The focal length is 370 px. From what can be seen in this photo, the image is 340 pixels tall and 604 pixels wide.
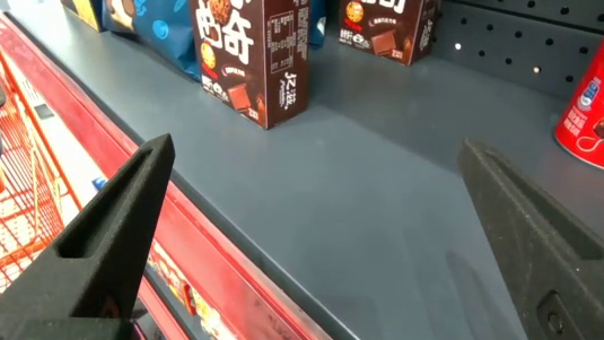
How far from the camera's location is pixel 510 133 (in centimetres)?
29.0

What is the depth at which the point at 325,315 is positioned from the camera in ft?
0.580

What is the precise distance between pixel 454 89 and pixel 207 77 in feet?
0.732

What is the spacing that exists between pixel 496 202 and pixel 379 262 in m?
0.103

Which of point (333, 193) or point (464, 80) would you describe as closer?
point (333, 193)

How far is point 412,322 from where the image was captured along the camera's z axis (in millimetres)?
175

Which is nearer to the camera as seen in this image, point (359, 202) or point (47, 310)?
point (47, 310)

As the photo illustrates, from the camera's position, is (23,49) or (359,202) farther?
(23,49)

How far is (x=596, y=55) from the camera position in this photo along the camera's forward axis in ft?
0.839

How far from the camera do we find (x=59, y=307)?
6.6 cm

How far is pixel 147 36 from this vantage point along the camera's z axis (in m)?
0.350

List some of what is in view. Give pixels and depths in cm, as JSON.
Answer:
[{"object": "shelf", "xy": [384, 238], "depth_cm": 21.0}]

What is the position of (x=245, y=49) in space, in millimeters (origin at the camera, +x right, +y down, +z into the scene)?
(-41, -87, 262)

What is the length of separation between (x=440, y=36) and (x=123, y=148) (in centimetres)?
34.0

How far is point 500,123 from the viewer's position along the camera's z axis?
300mm

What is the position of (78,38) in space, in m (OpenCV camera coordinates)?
(-0.254, -0.149, 0.404)

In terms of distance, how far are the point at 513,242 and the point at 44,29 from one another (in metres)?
0.522

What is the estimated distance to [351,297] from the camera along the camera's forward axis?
0.604ft
